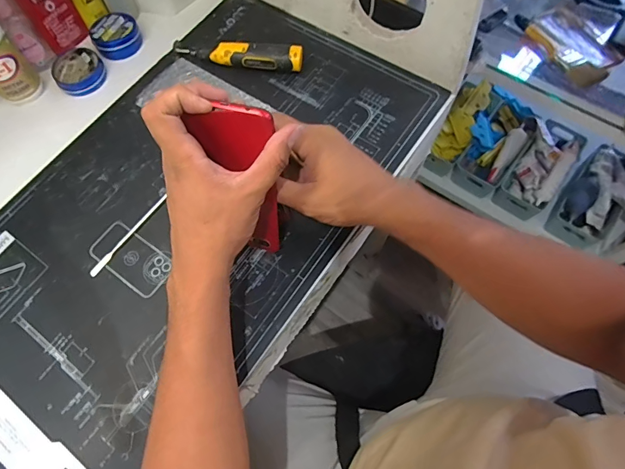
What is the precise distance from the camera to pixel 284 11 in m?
0.54

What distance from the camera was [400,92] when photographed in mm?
493

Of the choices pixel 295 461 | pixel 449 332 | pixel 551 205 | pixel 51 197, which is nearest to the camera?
pixel 51 197

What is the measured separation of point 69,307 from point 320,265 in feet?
0.85

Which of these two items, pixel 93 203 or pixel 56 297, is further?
pixel 93 203

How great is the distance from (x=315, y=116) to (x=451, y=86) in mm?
166

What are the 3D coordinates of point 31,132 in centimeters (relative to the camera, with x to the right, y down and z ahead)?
(-40.7, -14.8, 54.7)

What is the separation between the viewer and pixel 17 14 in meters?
0.44

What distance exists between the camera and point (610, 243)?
38.52 inches

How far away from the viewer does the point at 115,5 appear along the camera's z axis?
20.14 inches

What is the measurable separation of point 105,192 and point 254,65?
0.23 metres

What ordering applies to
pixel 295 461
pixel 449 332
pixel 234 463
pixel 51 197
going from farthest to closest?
pixel 449 332 → pixel 295 461 → pixel 51 197 → pixel 234 463

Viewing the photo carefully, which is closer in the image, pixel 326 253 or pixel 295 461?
pixel 326 253

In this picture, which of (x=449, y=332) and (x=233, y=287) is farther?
(x=449, y=332)

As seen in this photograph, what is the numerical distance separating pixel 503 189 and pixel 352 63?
1.890 feet

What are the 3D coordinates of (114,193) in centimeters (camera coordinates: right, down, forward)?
(-22.5, -4.6, 43.6)

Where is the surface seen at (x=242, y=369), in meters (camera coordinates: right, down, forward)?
(-0.066, 0.127, 0.370)

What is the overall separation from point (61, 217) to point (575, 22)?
3.091 feet

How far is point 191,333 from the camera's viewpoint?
0.30m

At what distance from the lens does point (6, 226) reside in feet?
1.36

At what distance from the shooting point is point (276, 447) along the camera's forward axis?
521 mm

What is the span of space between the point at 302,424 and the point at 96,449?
25.2 cm

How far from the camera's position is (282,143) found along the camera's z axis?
29.9 centimetres
